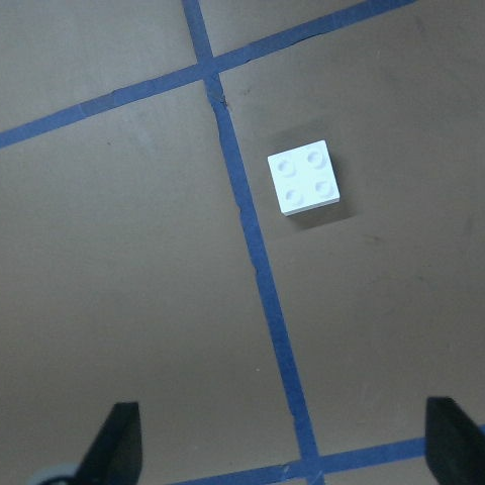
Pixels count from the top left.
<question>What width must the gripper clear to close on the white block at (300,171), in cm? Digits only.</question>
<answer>3.1</answer>
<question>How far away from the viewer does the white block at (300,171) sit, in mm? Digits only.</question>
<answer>246</answer>
